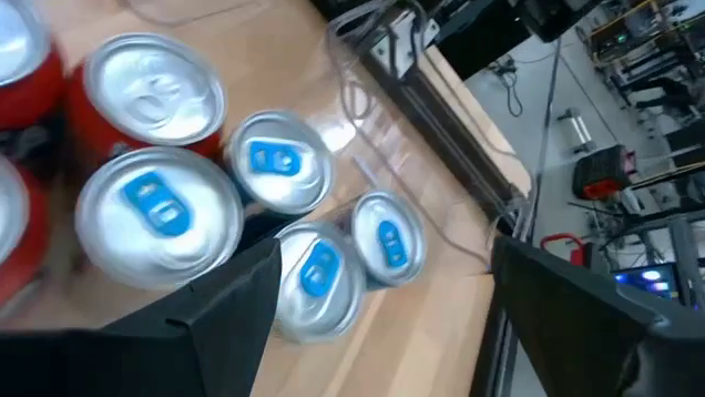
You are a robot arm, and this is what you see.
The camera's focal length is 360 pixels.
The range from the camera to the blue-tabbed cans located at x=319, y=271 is 16.0 centimeters.
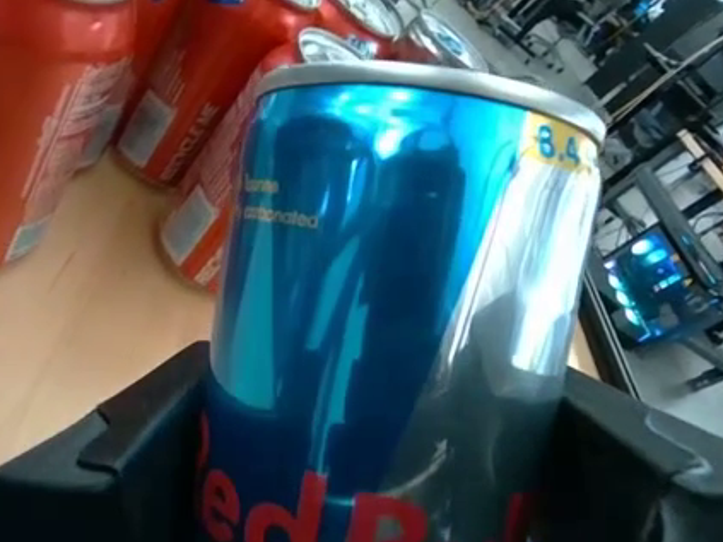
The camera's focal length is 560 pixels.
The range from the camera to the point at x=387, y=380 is 6.8 centimeters.
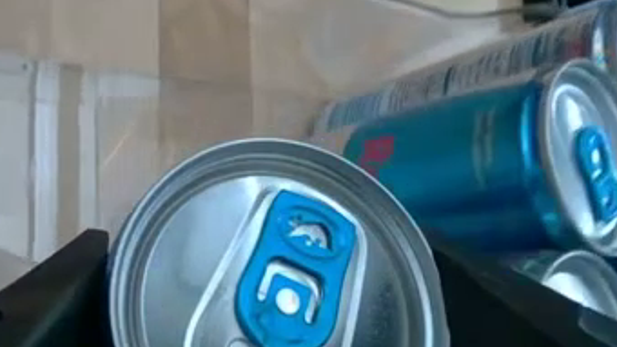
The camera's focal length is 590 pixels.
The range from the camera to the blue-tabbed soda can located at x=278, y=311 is 8.7 centimeters.
